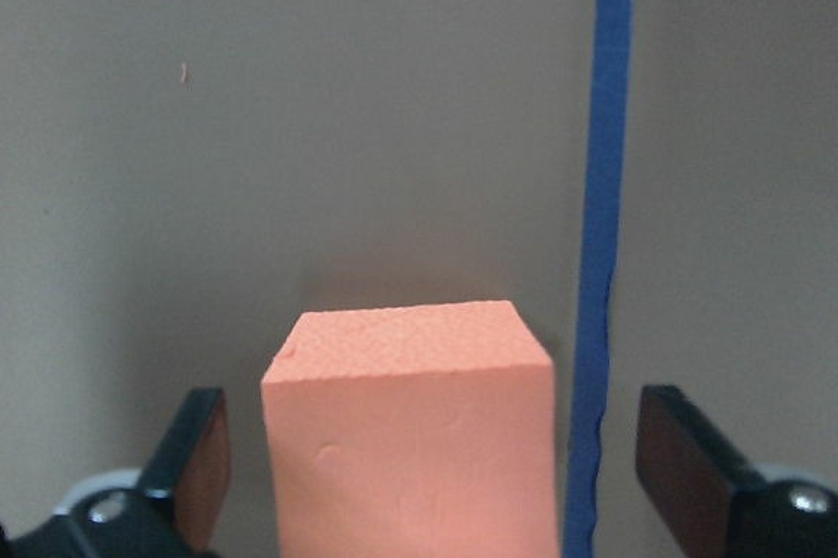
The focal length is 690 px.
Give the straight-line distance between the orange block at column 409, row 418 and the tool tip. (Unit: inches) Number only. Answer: 1.1
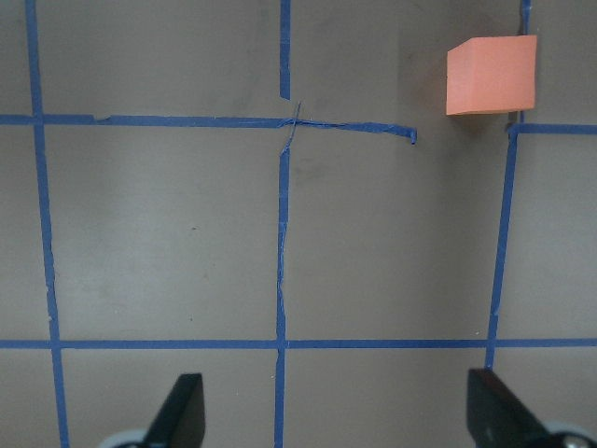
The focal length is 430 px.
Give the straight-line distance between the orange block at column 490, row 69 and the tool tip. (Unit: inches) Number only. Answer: 12.9
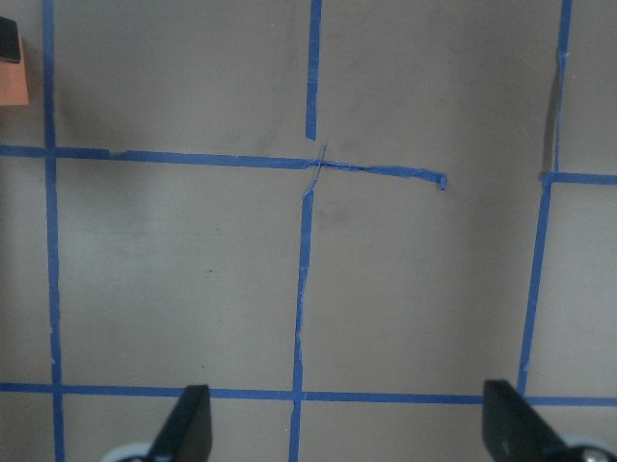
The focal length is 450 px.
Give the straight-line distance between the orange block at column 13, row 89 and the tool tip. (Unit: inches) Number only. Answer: 15.9
